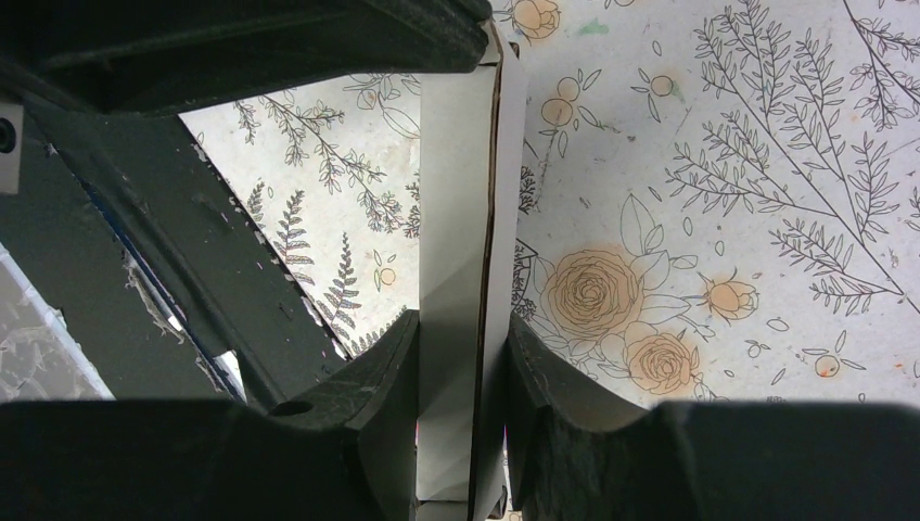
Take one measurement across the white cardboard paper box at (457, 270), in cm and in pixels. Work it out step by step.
Physical size ≈ 2.5 cm
Endpoints: (420, 270), (512, 271)
Apparent size = √((512 - 420)² + (271 - 270)²) = 92 px
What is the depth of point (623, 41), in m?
0.19
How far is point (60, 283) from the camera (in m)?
0.24
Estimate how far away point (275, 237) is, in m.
0.22
